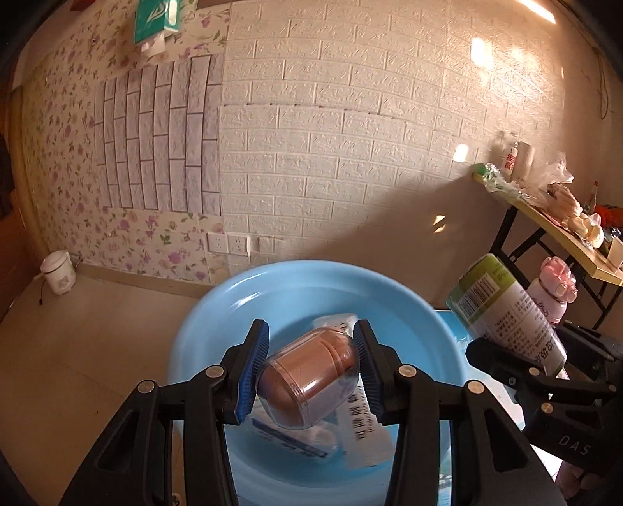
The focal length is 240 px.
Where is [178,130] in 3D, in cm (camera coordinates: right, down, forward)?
(-45.7, -46.3, 63.9)

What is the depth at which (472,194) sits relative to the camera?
730 millimetres

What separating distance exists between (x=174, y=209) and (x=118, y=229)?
38.9cm

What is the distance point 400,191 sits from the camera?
75.4 cm

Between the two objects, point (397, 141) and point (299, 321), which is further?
point (397, 141)

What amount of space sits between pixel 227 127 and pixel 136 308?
97.3 centimetres

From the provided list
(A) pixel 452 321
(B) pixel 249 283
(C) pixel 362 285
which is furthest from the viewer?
(A) pixel 452 321

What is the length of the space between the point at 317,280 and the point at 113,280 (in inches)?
54.28

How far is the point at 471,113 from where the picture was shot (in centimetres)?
55.6

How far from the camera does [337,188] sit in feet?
2.51

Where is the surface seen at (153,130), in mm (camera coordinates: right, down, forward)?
(-569, -484, 629)

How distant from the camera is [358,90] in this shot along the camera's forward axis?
22.44 inches

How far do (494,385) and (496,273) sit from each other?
26.0 centimetres

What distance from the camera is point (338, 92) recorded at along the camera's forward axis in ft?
1.90

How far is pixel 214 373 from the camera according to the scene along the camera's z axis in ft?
0.24

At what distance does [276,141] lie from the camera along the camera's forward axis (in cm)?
67.7

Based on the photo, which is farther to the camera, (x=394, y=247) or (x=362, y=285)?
(x=394, y=247)

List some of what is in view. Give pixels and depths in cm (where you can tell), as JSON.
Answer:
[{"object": "white pot", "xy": [58, 273]}, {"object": "brown core", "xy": [308, 383], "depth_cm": 8.5}, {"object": "side table", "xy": [553, 222]}, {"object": "roll", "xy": [506, 311], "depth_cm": 10.2}, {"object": "light blue basin", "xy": [241, 296], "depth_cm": 24.3}]
